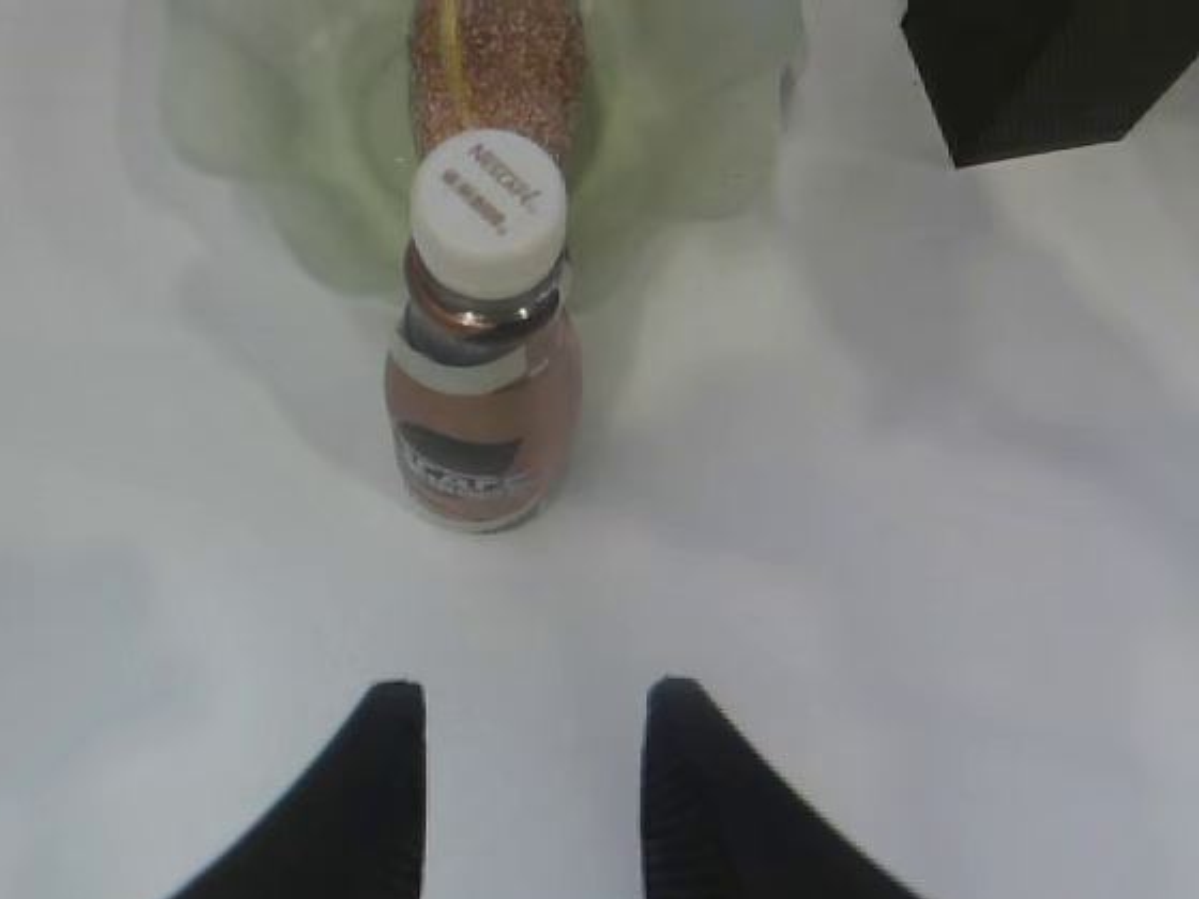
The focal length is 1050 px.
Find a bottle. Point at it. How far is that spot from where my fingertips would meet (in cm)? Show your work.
Where the fingertips would meet: pixel (535, 756), depth ≈ 12.0 cm
Bottle: pixel (482, 369), depth ≈ 25.5 cm
Ahead = object depth - fingertip depth = 25.5 - 12.0 = 13.5 cm
Right of the fingertips ≈ -1.0 cm
Down from the fingertips ≈ -5.8 cm
Total distance = sqrt(ahead^2 + right^2 + down^2) = sqrt(13.5^2 + (-1.0)^2 + (-5.8)^2) = 14.7 cm
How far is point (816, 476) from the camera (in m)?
0.375
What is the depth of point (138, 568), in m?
0.357
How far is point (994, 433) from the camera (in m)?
0.382
